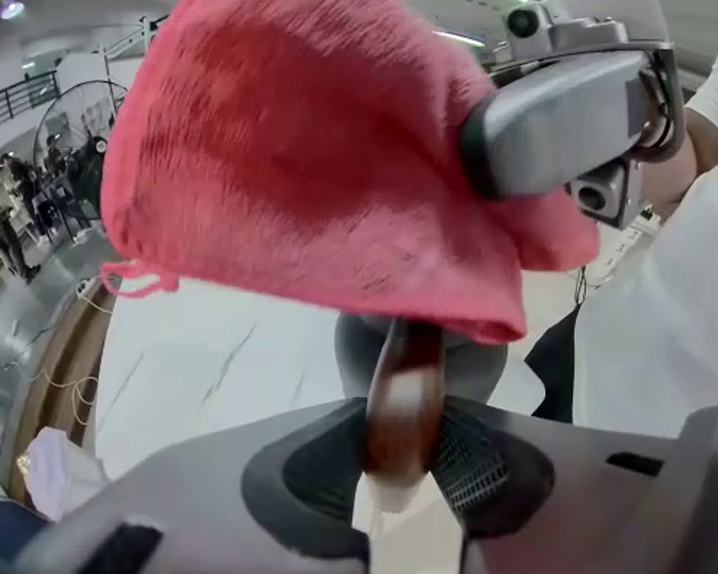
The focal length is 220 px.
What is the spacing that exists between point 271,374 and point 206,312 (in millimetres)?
191

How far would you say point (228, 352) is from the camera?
322mm

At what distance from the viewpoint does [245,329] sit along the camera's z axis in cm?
35.0

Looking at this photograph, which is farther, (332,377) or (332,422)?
(332,377)

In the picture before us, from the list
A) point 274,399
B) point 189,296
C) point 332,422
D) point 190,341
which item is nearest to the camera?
point 332,422

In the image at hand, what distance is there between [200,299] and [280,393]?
0.862 ft

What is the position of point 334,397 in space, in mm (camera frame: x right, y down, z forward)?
(-36, 148, 277)

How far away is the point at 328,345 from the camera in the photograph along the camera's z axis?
1.083 ft

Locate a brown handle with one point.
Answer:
(403, 408)

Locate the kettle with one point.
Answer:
(470, 370)

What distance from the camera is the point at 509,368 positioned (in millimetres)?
281

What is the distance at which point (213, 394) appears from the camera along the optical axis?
0.275m

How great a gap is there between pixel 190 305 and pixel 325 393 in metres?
0.321

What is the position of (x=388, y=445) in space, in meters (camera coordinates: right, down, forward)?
(0.008, 0.053, 0.062)

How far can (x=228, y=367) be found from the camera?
306mm

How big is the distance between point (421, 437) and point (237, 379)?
31.9 cm

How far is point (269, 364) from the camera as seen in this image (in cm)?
31.0

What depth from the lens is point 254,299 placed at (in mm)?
394

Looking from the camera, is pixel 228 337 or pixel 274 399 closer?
pixel 274 399
